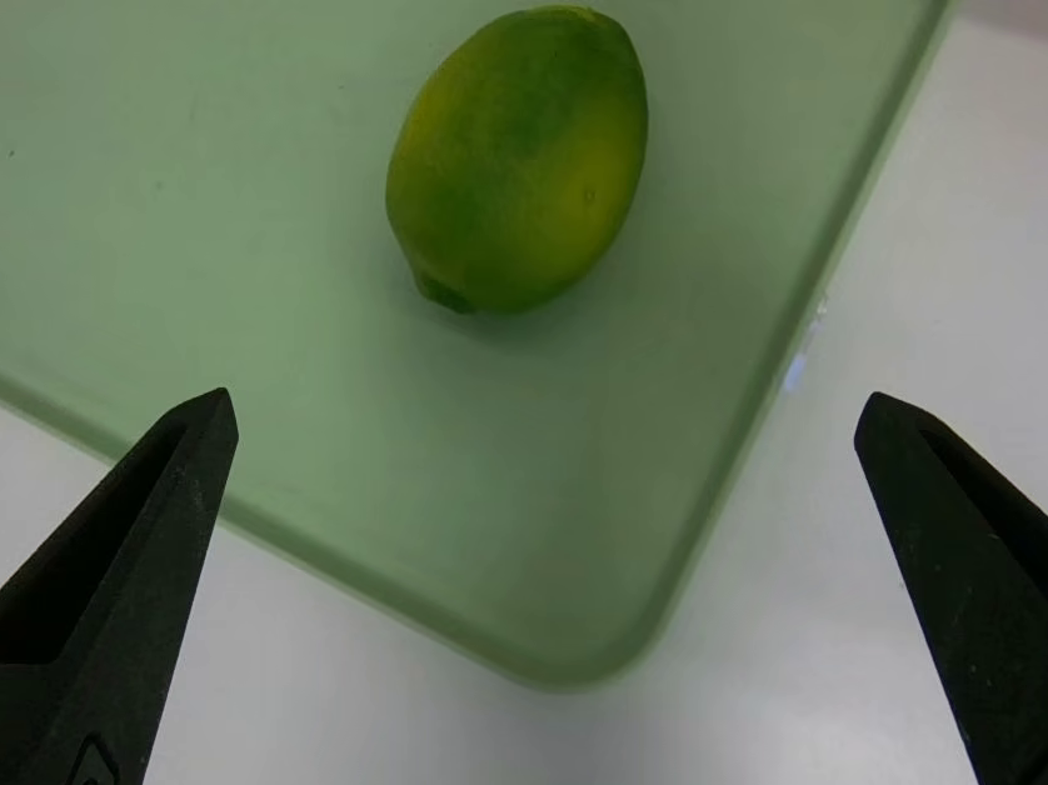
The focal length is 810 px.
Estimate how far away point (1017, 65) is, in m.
0.223
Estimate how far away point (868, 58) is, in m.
0.231
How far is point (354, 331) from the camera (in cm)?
27.0
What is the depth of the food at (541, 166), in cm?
20.7
